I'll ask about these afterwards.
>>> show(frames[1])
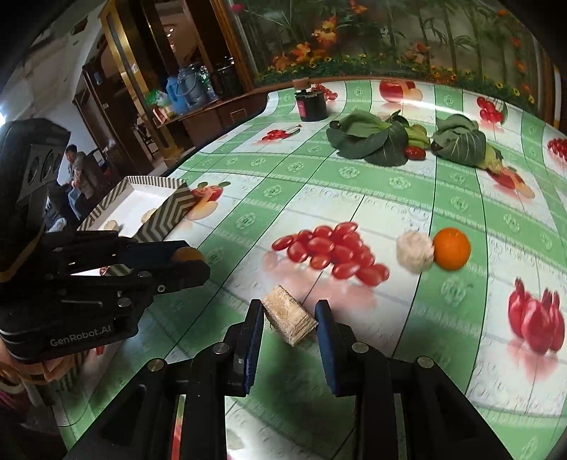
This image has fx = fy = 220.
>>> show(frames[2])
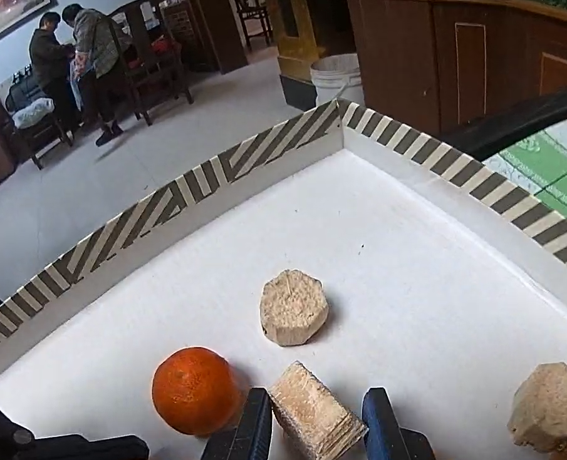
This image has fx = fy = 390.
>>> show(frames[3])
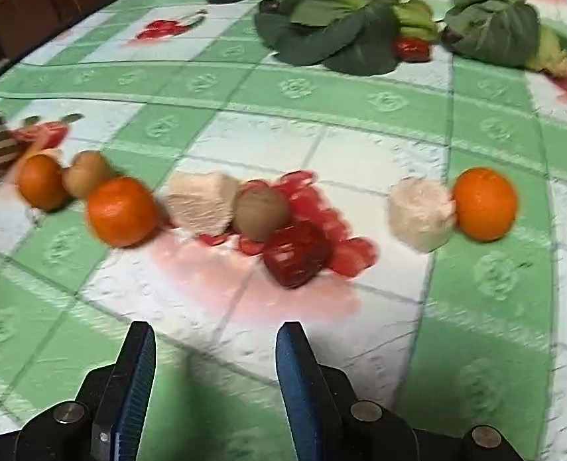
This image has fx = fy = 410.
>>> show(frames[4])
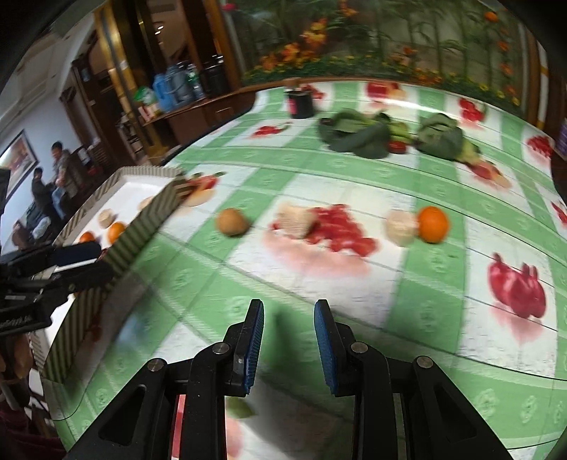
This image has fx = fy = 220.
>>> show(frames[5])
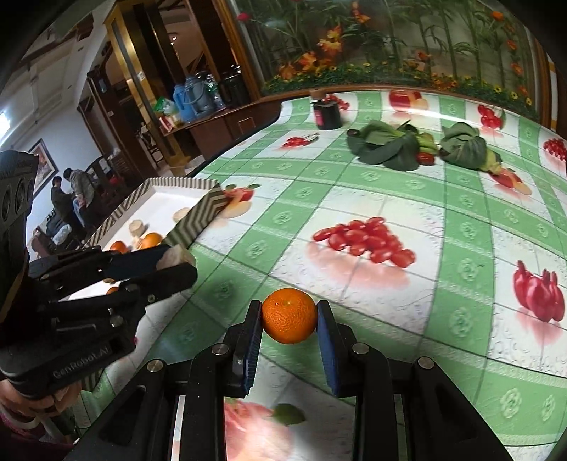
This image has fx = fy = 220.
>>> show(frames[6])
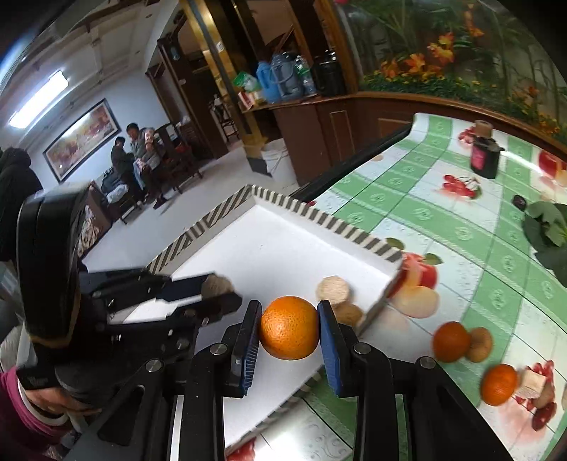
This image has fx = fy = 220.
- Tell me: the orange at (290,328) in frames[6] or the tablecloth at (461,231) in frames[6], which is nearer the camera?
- The orange
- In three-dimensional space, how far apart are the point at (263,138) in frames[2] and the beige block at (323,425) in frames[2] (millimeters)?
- Around 153 mm
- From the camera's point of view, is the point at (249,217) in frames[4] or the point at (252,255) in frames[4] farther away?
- The point at (249,217) in frames[4]
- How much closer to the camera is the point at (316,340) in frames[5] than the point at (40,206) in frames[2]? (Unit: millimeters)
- 2240 mm
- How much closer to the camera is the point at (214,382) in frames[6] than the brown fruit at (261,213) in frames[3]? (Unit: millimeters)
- 99 mm
